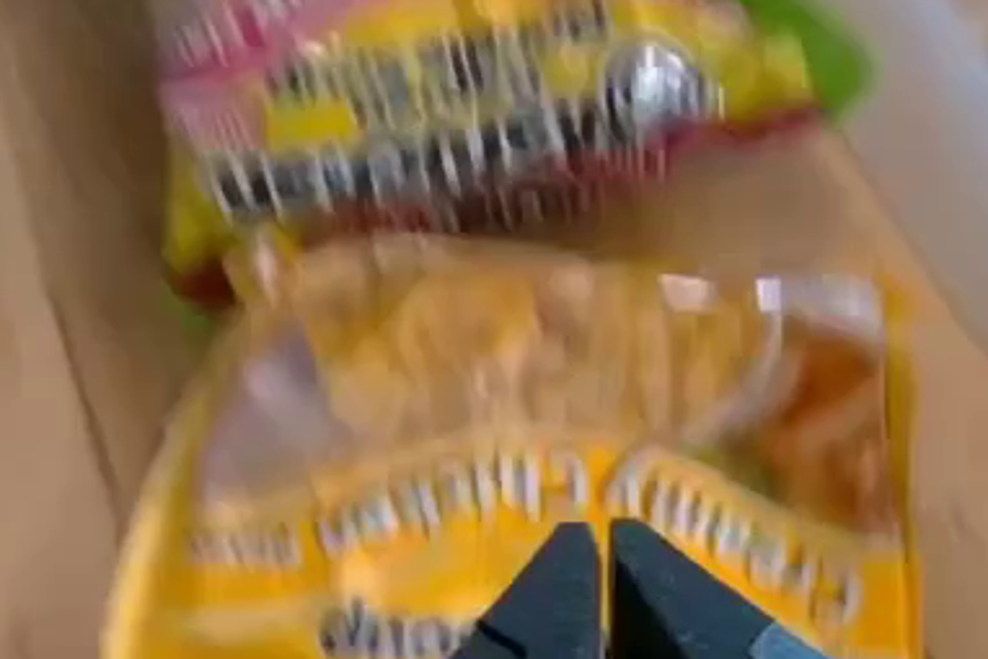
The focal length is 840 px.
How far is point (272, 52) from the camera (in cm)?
16.6
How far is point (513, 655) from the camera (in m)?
0.07
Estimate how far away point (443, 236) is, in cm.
17.1
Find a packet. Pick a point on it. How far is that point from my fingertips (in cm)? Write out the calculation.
Where the fingertips would meet: at (609, 555), depth ~ 10.9 cm
Packet: at (474, 391), depth ~ 14.2 cm
Forward = object depth - fingertip depth = 14.2 - 10.9 = 3.3 cm
Right of the fingertips ~ -1.9 cm
Down from the fingertips ~ -2.2 cm
Distance = sqrt(forward**2 + right**2 + down**2) = sqrt(3.3**2 + (-1.9)**2 + (-2.2)**2) = 4.4 cm
